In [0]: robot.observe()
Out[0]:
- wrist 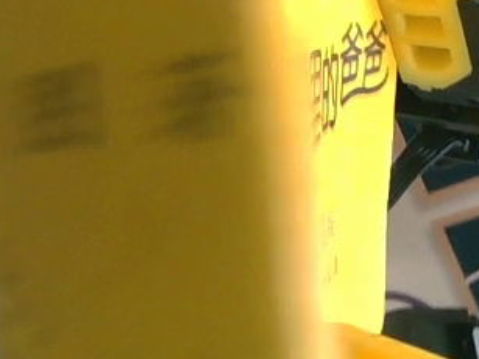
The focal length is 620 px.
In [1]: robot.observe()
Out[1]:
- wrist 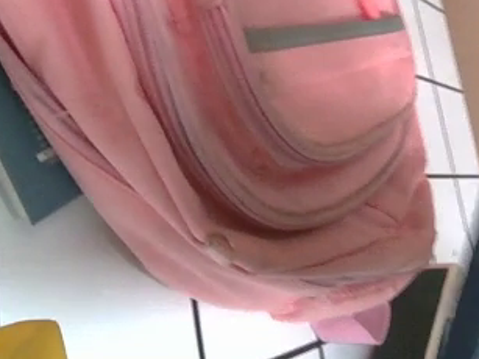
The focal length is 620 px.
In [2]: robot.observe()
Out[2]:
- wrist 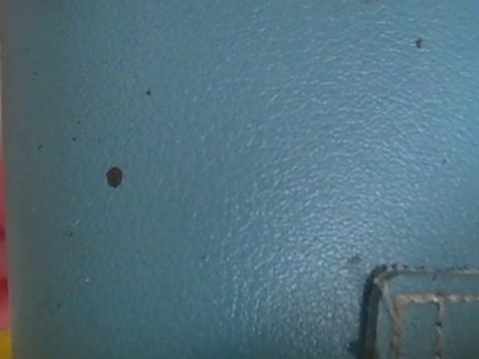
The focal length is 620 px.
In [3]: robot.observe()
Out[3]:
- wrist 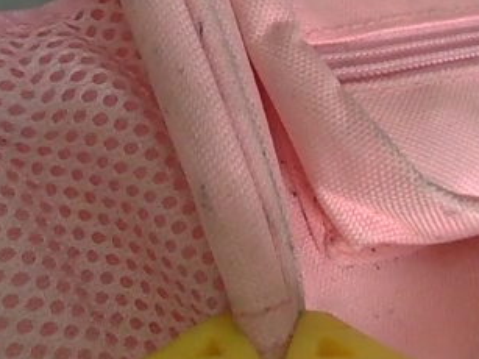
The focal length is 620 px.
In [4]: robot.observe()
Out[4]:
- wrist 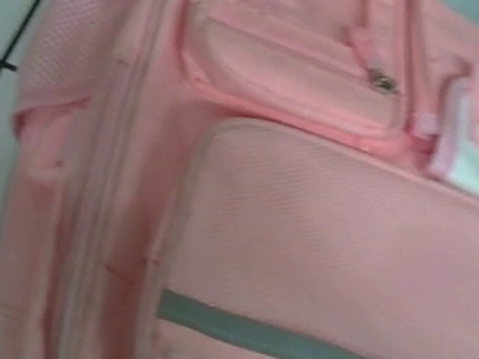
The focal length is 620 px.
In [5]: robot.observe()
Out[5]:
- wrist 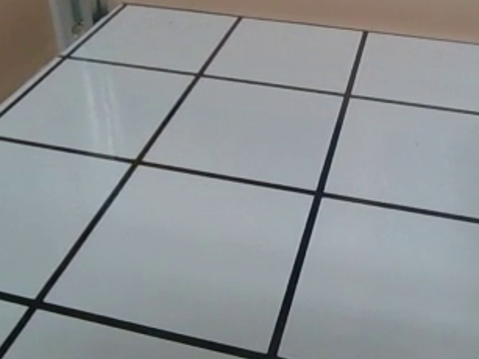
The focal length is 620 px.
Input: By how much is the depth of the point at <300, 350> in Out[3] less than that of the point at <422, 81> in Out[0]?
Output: 71 mm
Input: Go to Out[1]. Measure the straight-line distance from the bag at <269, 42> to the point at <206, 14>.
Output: 30 mm
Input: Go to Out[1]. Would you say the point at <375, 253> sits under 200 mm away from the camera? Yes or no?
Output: no
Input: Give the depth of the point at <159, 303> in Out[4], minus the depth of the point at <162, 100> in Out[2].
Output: 142 mm
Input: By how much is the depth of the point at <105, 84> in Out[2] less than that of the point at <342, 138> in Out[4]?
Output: 224 mm
